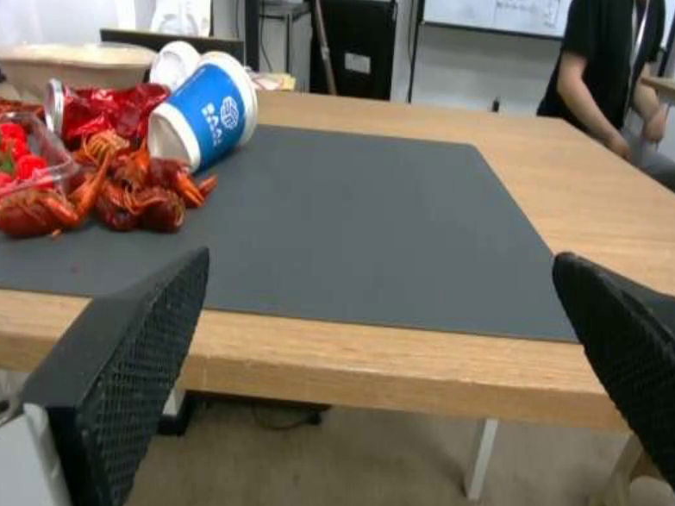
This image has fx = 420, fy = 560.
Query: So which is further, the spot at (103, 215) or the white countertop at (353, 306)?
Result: not in frame
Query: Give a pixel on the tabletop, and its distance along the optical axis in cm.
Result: (618, 215), 42 centimetres
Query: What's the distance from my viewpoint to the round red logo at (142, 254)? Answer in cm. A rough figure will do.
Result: round red logo not found
